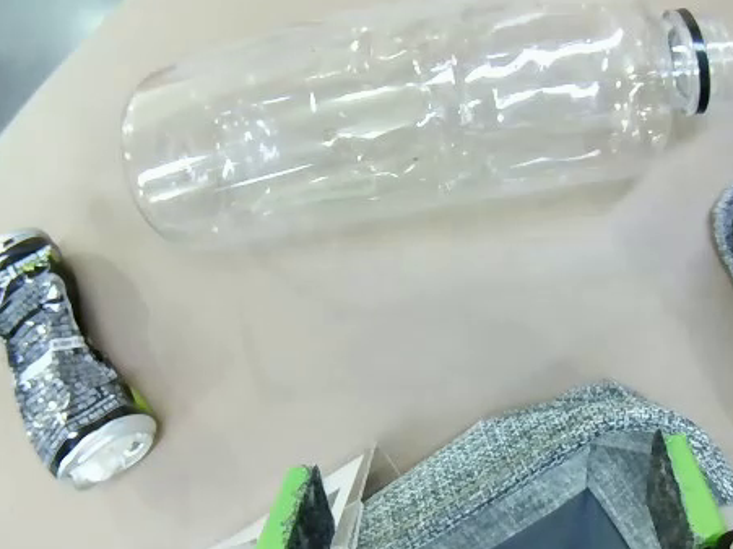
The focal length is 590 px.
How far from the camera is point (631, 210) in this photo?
8.96 inches

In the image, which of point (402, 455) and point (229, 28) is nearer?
point (402, 455)

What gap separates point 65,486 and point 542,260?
0.925 feet

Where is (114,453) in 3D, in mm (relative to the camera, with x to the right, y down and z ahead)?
(-119, 83, 252)

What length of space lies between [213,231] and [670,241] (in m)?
0.199

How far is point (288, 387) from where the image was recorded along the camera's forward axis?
0.856 ft

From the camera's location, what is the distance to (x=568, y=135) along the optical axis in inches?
8.63

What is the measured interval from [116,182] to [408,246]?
6.80 inches

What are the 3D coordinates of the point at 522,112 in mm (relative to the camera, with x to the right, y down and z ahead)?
(59, -62, 215)

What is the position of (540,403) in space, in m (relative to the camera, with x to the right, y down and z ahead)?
(0.070, 0.052, 0.228)

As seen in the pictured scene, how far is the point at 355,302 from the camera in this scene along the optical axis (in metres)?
0.257

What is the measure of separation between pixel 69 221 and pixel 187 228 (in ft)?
0.362

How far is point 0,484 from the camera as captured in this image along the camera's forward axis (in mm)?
310

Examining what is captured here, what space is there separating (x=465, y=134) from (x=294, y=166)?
7.0 cm

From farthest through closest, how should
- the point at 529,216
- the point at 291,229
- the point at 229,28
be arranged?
1. the point at 229,28
2. the point at 291,229
3. the point at 529,216

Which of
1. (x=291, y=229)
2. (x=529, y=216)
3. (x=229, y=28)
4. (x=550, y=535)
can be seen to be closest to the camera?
(x=550, y=535)

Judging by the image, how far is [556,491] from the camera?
0.698 feet

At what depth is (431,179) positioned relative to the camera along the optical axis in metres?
0.241

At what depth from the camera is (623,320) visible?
223 millimetres

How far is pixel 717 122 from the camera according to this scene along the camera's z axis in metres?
0.220

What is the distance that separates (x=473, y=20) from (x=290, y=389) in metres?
0.175

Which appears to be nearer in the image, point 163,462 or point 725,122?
point 725,122

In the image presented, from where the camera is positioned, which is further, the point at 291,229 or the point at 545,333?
the point at 291,229
